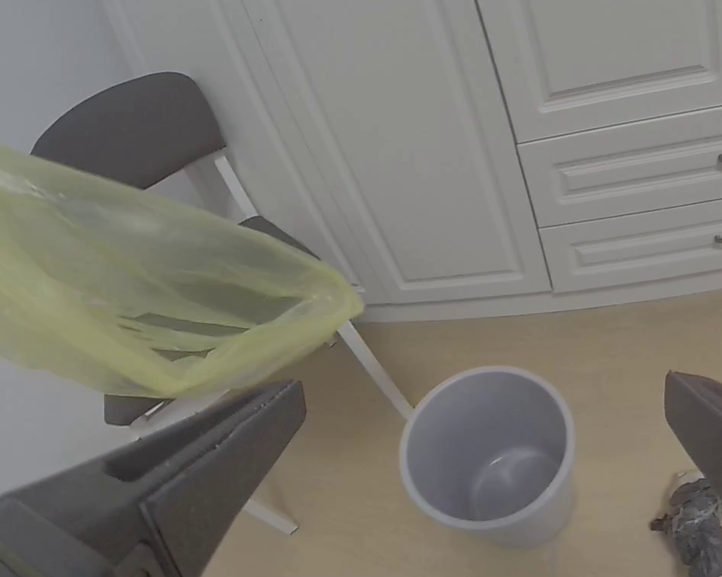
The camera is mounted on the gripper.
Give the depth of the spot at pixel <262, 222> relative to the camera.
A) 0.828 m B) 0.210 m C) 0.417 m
A)
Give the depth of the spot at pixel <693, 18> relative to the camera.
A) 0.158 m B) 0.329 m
B)
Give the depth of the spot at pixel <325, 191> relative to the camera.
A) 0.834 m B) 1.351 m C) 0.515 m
A)
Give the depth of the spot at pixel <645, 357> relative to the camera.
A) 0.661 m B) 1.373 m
A)
